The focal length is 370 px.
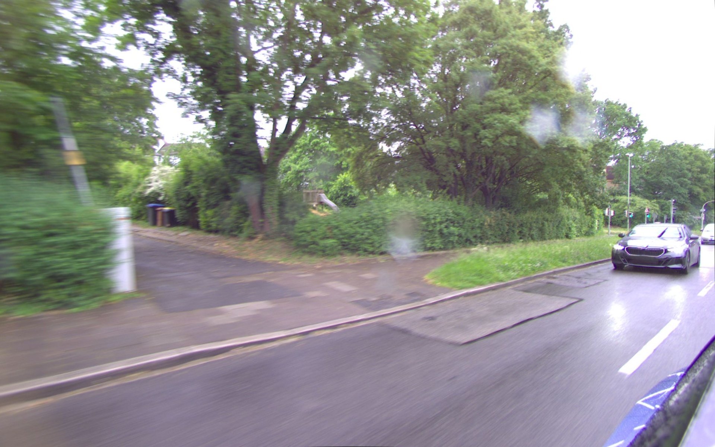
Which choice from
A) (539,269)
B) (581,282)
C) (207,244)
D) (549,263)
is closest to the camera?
(581,282)

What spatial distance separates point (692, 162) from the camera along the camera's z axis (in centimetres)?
6857

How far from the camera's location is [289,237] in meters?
13.1

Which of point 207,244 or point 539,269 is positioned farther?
point 207,244

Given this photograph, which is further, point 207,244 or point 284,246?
point 207,244

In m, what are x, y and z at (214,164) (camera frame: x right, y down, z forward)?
(-5.75, -2.20, 15.41)

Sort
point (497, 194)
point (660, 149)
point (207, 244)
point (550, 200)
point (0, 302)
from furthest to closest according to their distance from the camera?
point (660, 149)
point (550, 200)
point (497, 194)
point (207, 244)
point (0, 302)

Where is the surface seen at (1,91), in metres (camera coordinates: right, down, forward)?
(-4.95, -1.73, 5.21)

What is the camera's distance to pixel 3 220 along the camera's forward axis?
4865mm

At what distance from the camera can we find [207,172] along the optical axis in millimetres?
16402

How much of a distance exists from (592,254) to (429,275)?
856cm

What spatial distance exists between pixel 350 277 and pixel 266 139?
17.8 ft

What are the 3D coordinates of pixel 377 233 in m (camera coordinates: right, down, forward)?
(0.75, 0.43, 11.40)

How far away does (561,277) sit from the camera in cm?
981

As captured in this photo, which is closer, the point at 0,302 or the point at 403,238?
the point at 0,302

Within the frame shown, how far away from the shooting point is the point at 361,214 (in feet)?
37.7

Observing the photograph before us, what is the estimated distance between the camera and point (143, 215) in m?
19.7

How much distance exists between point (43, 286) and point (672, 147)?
295ft

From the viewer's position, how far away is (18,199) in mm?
5329

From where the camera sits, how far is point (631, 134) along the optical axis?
6939cm

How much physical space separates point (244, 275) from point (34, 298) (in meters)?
3.75

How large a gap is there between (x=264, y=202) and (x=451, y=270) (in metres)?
7.02

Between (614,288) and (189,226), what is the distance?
641 inches
